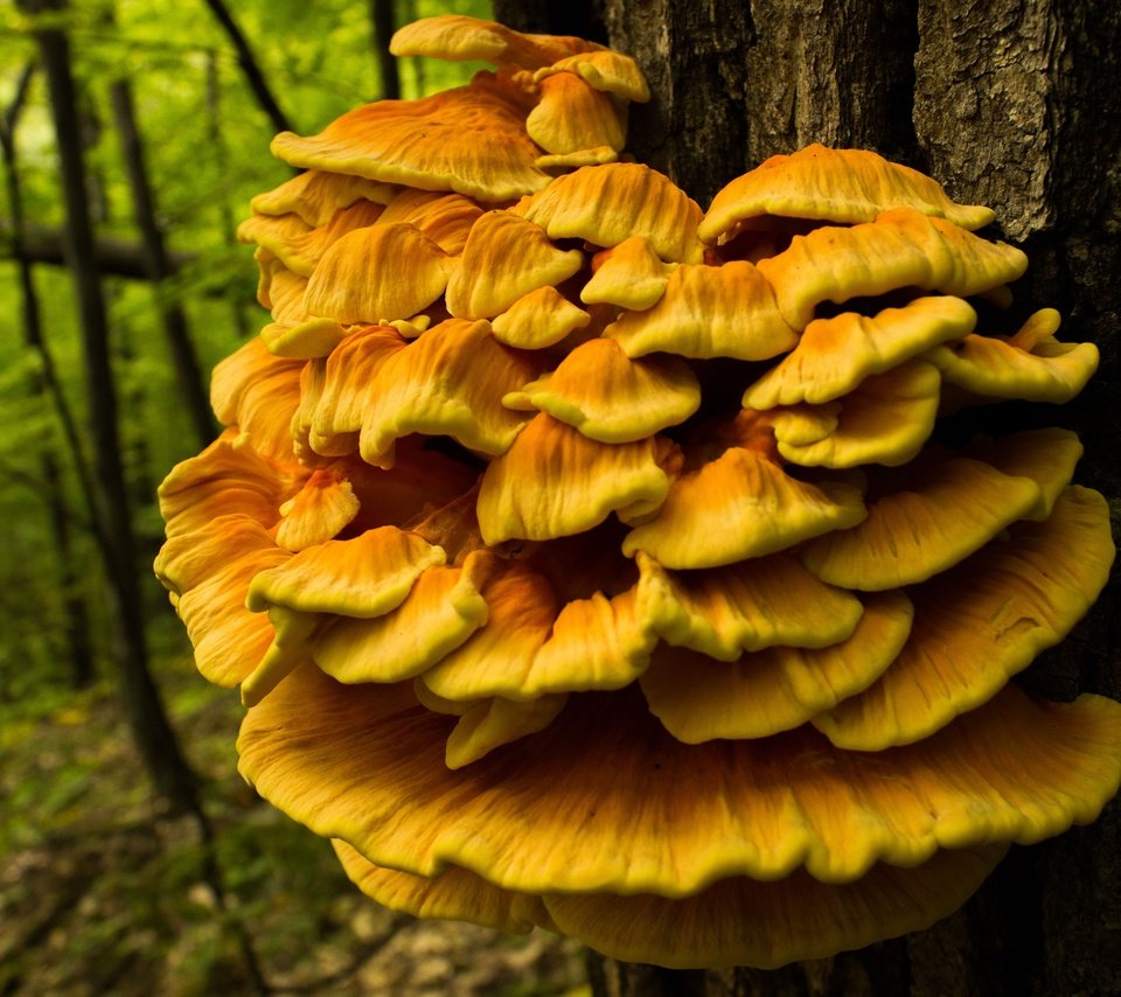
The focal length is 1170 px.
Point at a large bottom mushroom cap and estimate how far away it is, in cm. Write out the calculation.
Location: (702, 915)
Opposite edges: (347, 873), (963, 901)
Span in pixels = sqrt((963 - 347)**2 + (901 - 873)**2) = 617 px
Physical span ~ 22.3 cm
Depth = focal length * physical span / span in pixels = 1170 * 22.3 / 617 = 42.3 cm
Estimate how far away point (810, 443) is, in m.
0.390
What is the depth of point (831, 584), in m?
0.401
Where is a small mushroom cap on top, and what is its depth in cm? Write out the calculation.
Location: (831, 192)
Opposite edges: (712, 199), (988, 208)
Span in pixels = sqrt((988 - 712)**2 + (208 - 199)**2) = 276 px
Physical span ~ 9.9 cm
Depth = focal length * physical span / span in pixels = 1170 * 9.9 / 276 = 42.0 cm
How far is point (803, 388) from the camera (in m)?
0.385
